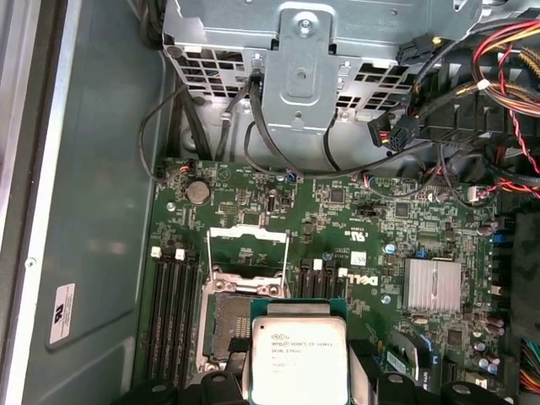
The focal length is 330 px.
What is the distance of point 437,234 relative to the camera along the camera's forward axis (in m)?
0.29

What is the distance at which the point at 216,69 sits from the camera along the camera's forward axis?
10.27 inches

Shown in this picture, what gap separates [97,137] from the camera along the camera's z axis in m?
0.20

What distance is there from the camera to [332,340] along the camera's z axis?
0.473ft

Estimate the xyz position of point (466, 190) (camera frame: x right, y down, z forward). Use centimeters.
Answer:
(17.6, -1.5, 29.7)

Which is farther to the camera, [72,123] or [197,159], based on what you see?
[197,159]

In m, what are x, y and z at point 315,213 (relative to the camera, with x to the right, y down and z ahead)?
(0.041, 0.005, 0.297)

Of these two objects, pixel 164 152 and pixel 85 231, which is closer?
pixel 85 231

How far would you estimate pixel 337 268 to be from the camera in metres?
0.29

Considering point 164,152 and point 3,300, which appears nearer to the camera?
point 3,300

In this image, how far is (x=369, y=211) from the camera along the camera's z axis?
0.962 feet

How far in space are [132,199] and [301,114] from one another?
14.6cm

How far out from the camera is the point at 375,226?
0.967 ft

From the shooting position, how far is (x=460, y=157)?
0.923 feet

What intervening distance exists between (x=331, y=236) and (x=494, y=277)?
0.14 m

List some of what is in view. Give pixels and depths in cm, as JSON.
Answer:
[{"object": "silver heat sink", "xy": [433, 287], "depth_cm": 28.0}, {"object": "cpu cover", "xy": [248, 234], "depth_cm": 29.5}, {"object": "metal drive cage", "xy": [296, 59], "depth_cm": 22.4}]

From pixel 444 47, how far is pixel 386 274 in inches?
7.06

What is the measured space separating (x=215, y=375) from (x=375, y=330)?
0.21 meters
